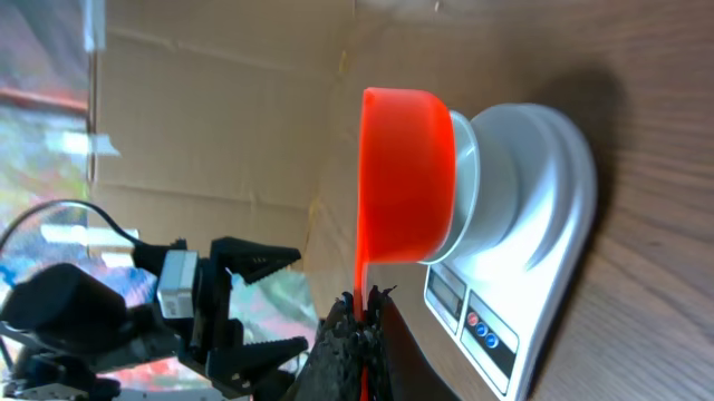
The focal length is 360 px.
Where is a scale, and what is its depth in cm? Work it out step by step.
Position in the image: (494, 289)
Edges: (474, 368), (549, 108)
Size in pixels = √((549 - 474)² + (368 - 108)²) = 271 px
Real size ≈ 22.2 cm
Distance from the camera = focal length × real size / size in pixels = 360 × 22.2 / 271 = 29.5 cm
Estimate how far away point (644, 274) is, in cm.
20.7
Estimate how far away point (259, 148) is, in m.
1.020
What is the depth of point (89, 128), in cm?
91.5
